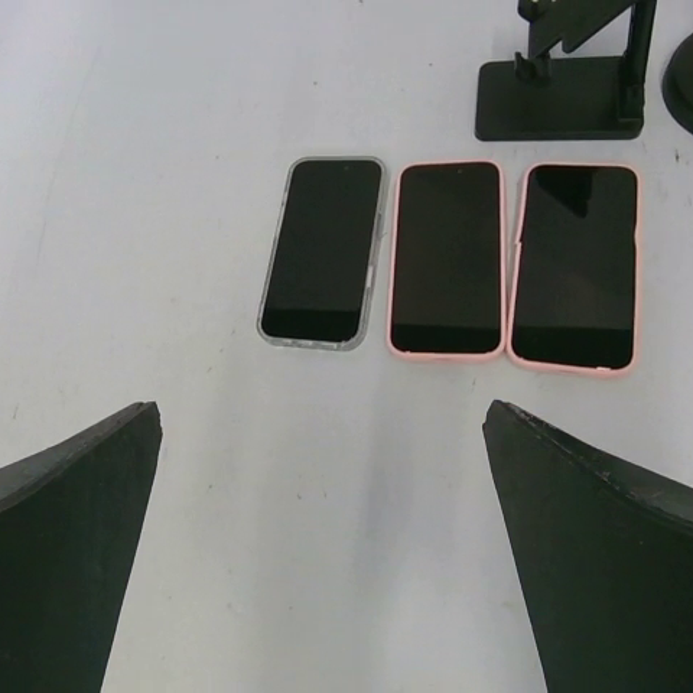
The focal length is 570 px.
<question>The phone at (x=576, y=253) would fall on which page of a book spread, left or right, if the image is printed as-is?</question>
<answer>Right</answer>
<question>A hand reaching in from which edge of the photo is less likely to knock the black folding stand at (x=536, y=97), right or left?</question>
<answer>Left</answer>
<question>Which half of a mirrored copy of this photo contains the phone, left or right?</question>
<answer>Left</answer>
